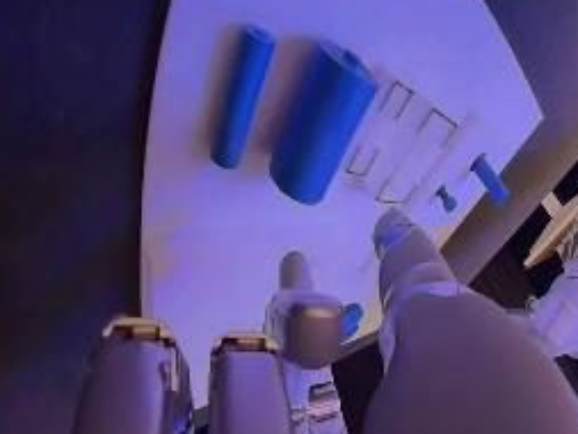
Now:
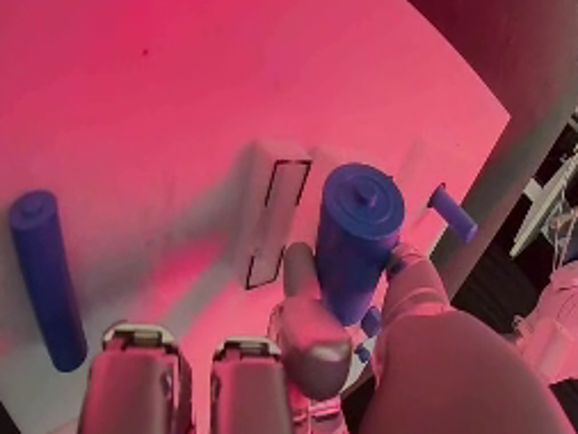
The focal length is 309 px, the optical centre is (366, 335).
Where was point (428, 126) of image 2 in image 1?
[481, 101]
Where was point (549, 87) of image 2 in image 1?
out of view
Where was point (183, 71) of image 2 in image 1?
[357, 0]
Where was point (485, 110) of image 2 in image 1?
[525, 104]
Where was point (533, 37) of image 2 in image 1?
[569, 54]
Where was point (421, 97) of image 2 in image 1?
[481, 76]
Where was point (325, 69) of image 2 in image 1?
[429, 34]
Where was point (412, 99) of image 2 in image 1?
[475, 76]
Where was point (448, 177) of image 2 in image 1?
[490, 149]
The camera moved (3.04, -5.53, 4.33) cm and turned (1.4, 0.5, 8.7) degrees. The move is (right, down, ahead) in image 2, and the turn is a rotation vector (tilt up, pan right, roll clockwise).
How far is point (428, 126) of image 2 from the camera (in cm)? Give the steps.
Match in image 1: (481, 101)
Lens distortion: too large to triangulate
Depth by eye ~ 18.3 cm
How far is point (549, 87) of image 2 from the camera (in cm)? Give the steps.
Match in image 1: out of view, so can't triangulate
Depth by eye ~ 31.3 cm
